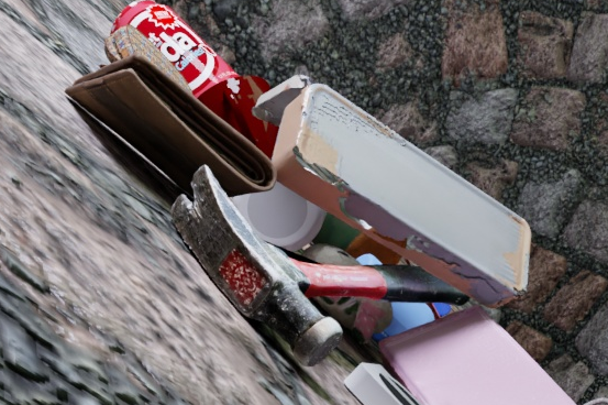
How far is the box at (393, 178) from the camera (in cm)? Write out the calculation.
Edges: (255, 104), (527, 286)
Real size ≈ 24.1 cm
Size in the image = √((527 - 255)² + (286 - 104)²) = 327 px
Focal length ≈ 1010 px
Distance from the camera = focal length × real size / size in the image = 1010 × 24.1 / 327 = 74.4 cm
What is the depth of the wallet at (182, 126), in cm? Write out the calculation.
Edges: (96, 70), (252, 193)
Real size ≈ 12.8 cm
Size in the image = √((252 - 96)² + (193 - 70)²) = 199 px
Distance from the camera = focal length × real size / size in the image = 1010 × 12.8 / 199 = 65.0 cm
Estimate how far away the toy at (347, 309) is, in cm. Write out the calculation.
Edges: (312, 244), (374, 335)
Real size ≈ 8.5 cm
Size in the image = √((374 - 312)² + (335 - 244)²) = 110 px
Distance from the camera = focal length × real size / size in the image = 1010 × 8.5 / 110 = 78.0 cm
